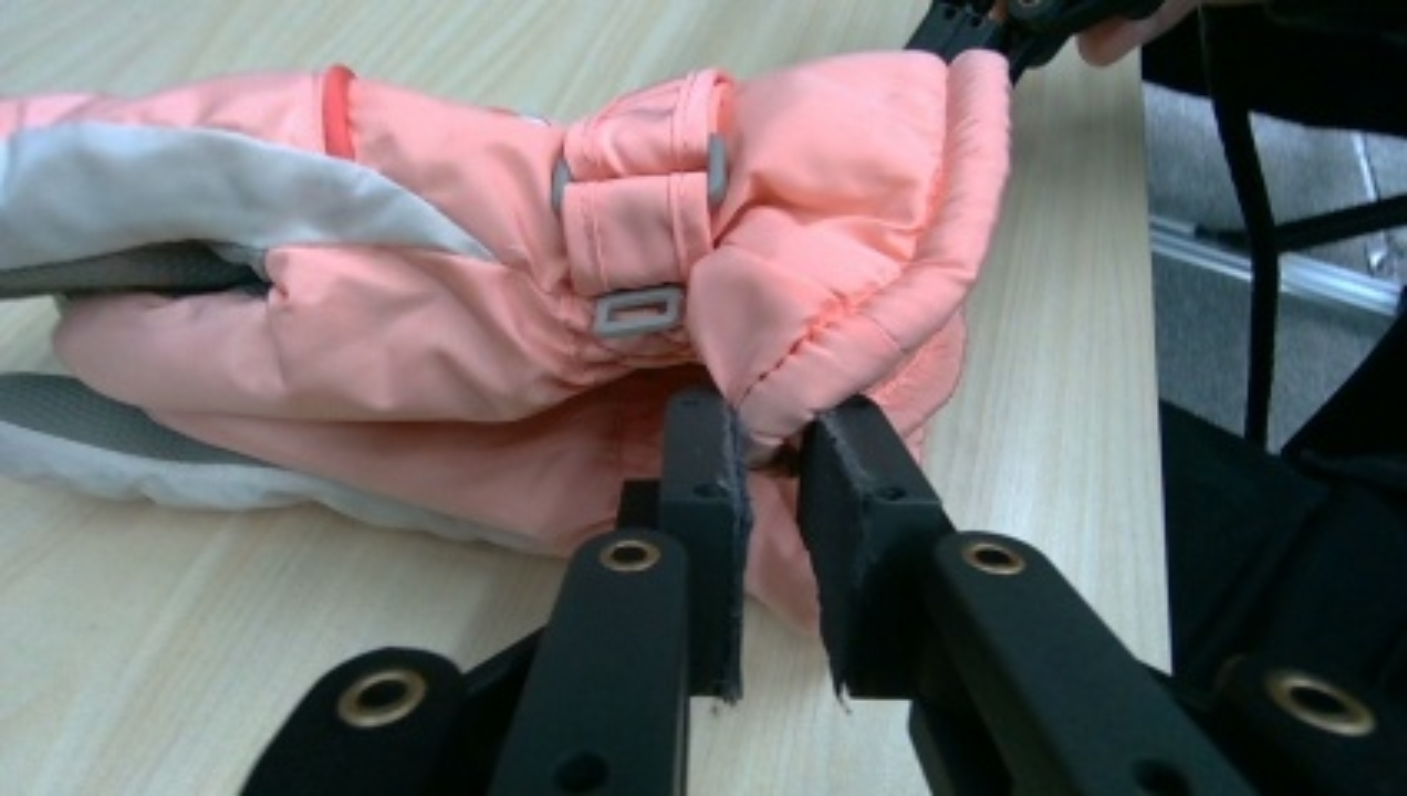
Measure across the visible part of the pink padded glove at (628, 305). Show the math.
Actual size: about 13.5 cm
Edges: (59, 323), (965, 295)
Size in pixels = sqrt((965 - 59)^2 + (323 - 295)^2) = 906 px
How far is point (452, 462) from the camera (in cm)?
14.8
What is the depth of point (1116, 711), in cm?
5.1
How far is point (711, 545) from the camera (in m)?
0.077
